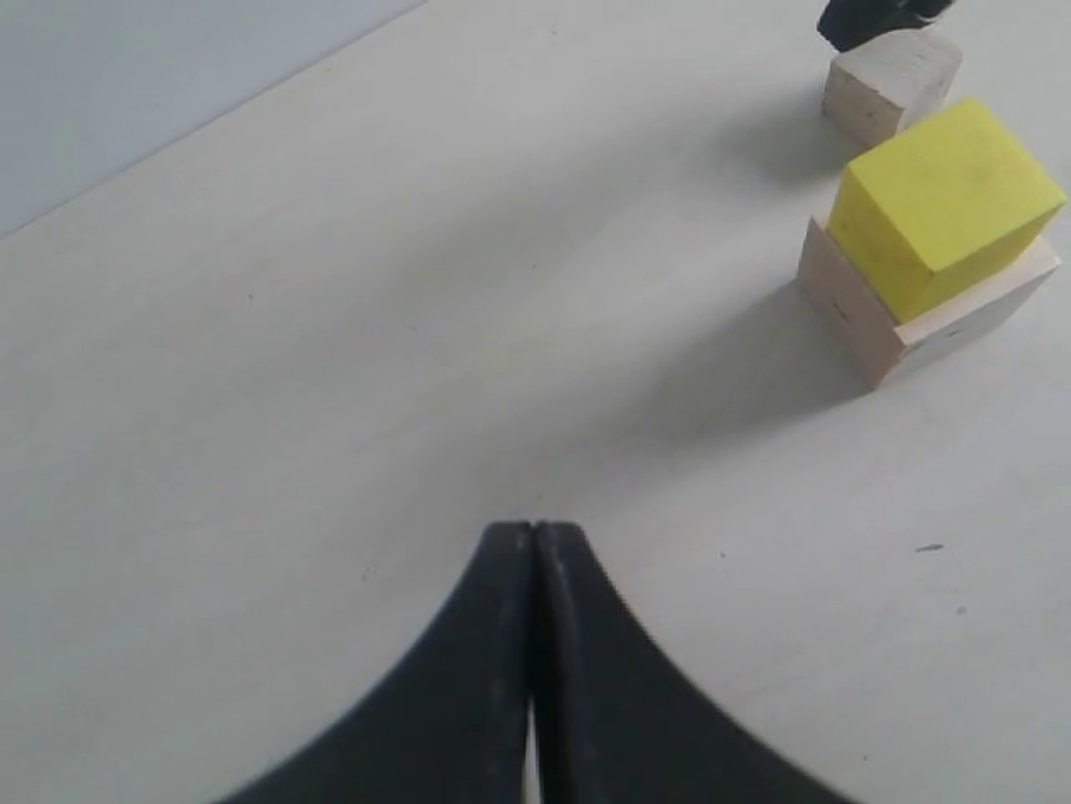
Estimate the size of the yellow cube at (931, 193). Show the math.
Physical size ≈ 7.5 cm
Edges: (889, 140), (993, 272)
Size in pixels = √((993 - 889)² + (272 - 140)²) = 168 px
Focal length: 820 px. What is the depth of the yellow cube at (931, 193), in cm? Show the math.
Distance from the camera = focal length · physical size / size in pixels = 820 · 7.5 / 168 = 36.6 cm
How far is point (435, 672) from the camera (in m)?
0.077
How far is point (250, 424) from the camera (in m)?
0.531
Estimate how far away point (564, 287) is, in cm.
51.2
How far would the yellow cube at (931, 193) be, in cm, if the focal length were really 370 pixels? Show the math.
Distance from the camera = focal length · physical size / size in pixels = 370 · 7.5 / 168 = 16.5 cm
